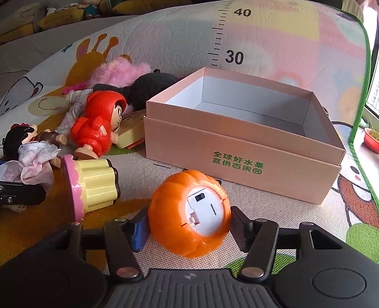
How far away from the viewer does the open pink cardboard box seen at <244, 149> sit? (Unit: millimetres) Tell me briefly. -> The open pink cardboard box seen at <244, 149> sits about 185 millimetres away.
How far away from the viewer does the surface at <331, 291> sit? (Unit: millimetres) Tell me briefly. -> The surface at <331, 291> sits about 39 millimetres away.
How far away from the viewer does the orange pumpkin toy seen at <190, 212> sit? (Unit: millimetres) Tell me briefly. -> The orange pumpkin toy seen at <190, 212> sits about 112 millimetres away.
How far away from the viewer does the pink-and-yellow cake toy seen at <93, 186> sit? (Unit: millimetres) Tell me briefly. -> The pink-and-yellow cake toy seen at <93, 186> sits about 147 millimetres away.
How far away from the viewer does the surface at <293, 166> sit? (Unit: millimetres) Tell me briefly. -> The surface at <293, 166> sits about 175 millimetres away.
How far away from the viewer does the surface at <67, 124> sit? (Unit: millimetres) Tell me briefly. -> The surface at <67, 124> sits about 251 millimetres away.
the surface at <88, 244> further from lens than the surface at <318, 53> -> no
